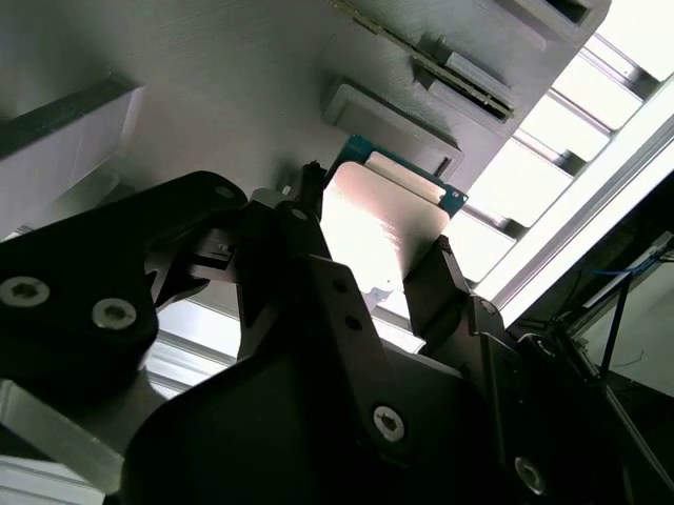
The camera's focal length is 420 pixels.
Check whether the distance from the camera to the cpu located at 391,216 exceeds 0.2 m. no
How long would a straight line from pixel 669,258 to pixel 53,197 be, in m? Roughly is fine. They're about 1.19 m apart.
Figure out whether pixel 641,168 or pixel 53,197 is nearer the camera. Pixel 53,197.
